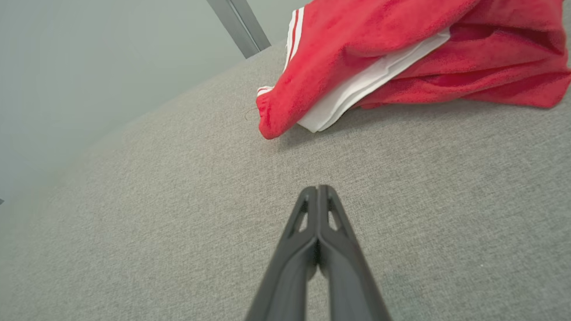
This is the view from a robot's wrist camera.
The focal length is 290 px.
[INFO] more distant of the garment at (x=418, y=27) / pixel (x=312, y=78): Pixel (x=312, y=78).
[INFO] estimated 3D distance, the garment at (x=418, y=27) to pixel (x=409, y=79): 3.5 centimeters.
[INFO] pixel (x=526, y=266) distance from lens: 12.3 centimeters.
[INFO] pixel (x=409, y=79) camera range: 17.9 centimeters.
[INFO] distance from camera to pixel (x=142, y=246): 24.6 centimeters.
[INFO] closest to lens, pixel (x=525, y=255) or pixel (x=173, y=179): Pixel (x=525, y=255).
